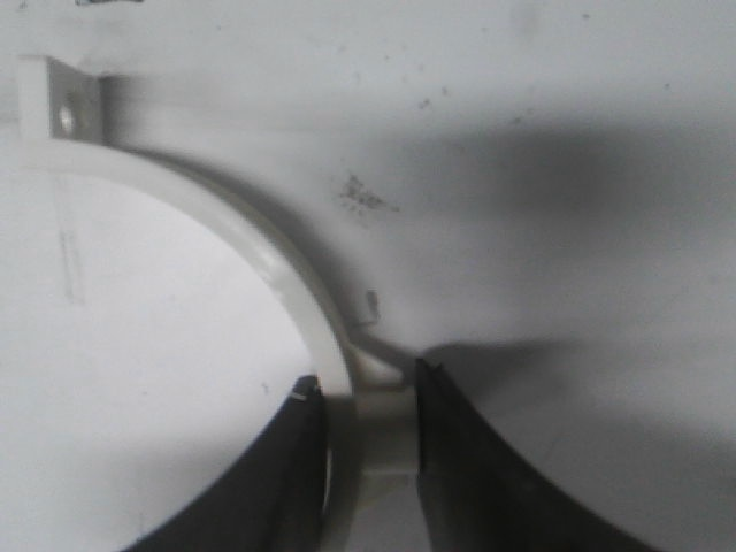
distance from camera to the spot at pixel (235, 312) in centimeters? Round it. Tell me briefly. Around 13 cm.
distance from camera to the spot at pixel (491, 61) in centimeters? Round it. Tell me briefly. Around 13 cm.
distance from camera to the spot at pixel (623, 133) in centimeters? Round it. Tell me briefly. Around 13 cm.
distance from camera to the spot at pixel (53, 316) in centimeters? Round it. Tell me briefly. Around 13 cm.
